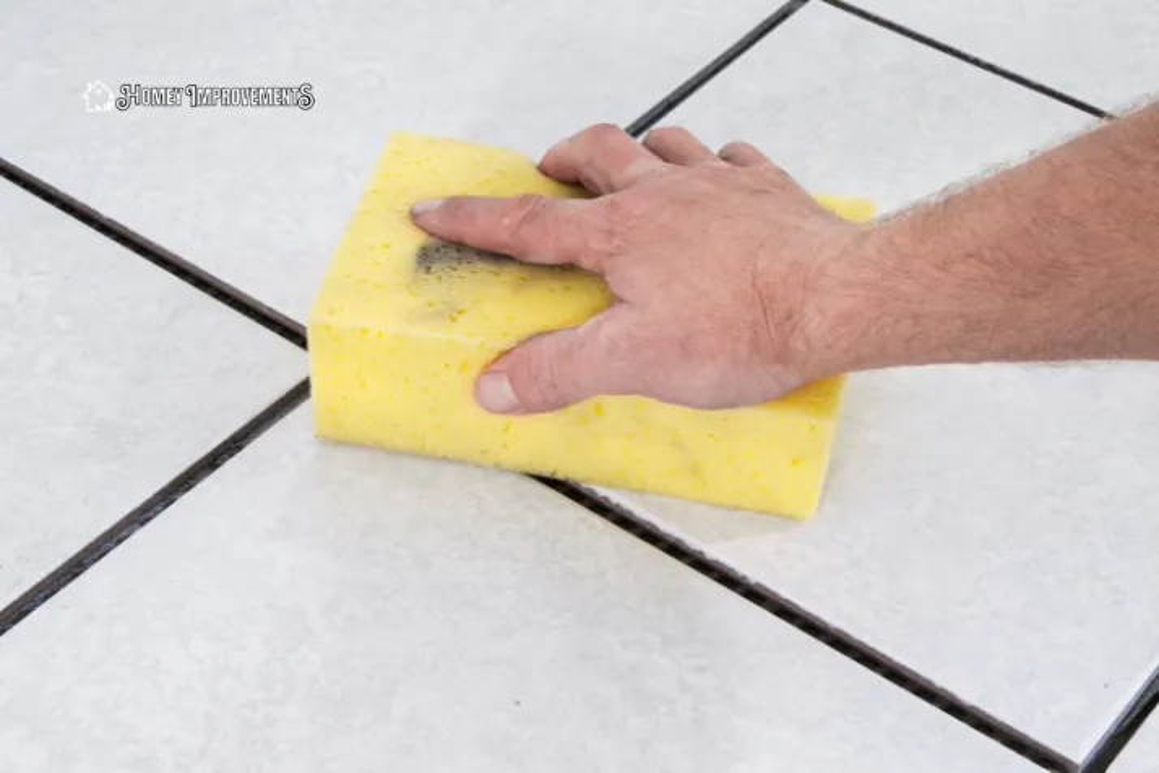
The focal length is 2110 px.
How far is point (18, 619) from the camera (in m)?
0.820
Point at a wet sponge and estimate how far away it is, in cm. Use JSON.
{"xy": [494, 304], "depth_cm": 85.9}
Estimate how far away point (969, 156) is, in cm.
106.2
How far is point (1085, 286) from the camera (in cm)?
77.8
